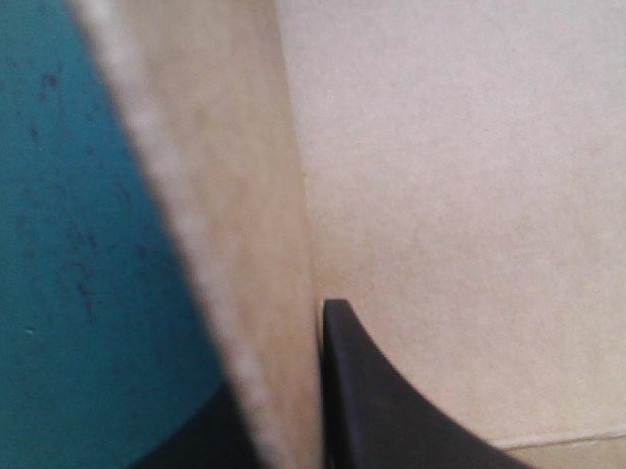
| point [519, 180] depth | 183 millimetres |
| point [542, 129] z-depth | 180 millimetres |
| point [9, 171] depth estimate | 179 millimetres |
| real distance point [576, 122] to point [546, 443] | 123 millimetres |
